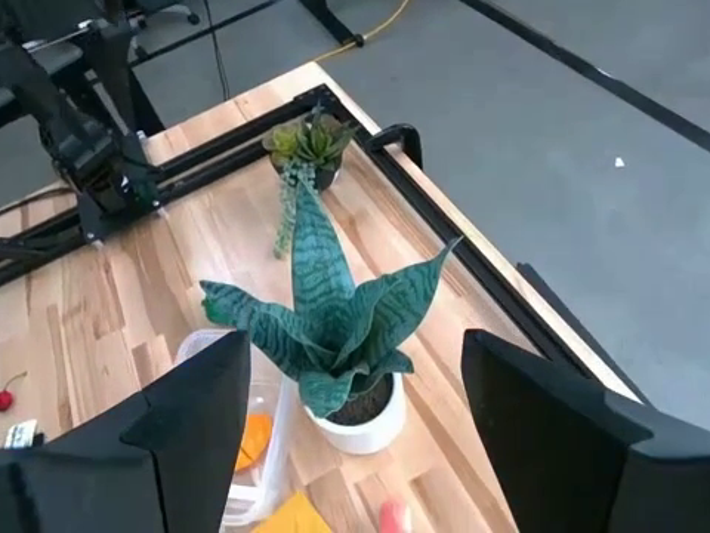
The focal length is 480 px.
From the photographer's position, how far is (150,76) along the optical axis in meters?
2.57

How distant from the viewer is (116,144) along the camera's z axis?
62.9cm

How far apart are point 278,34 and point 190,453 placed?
2.90 meters

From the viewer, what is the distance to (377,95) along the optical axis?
219.2 centimetres

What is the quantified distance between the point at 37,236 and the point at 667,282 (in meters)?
1.61

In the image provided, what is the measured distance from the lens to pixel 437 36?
2391 mm

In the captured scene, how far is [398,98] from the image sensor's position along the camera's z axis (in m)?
2.16

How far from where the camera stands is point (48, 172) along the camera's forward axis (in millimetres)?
2273

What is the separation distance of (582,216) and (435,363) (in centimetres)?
134.5

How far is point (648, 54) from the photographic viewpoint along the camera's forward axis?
2.08m

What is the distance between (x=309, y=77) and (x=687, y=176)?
4.785 ft

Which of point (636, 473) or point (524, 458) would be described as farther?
point (524, 458)

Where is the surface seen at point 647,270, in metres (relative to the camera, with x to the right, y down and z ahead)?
(0.879, 0.011, 1.512)

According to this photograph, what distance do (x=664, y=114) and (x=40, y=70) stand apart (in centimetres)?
205.1

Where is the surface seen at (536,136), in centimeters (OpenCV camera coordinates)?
(69.2, -49.8, 189.8)

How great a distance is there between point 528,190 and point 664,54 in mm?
948

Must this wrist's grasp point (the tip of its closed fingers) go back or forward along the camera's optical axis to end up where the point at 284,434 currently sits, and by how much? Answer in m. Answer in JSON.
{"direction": "forward", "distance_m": 0.336}

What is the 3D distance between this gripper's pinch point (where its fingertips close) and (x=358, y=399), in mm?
344

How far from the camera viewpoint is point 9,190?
2.24 m

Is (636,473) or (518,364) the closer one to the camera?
(636,473)

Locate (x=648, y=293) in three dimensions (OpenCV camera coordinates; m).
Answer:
(0.857, 0.081, 1.468)

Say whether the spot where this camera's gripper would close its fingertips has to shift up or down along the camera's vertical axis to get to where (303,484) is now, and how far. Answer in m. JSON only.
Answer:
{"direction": "down", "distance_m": 0.195}

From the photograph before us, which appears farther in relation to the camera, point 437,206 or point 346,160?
point 346,160

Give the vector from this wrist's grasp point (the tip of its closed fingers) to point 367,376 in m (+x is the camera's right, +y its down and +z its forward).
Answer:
(0.007, 0.064, 0.254)

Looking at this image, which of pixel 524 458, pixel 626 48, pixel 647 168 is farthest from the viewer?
pixel 626 48

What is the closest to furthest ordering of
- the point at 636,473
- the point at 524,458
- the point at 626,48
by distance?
the point at 636,473
the point at 524,458
the point at 626,48

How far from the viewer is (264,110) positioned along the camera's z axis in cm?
82.2
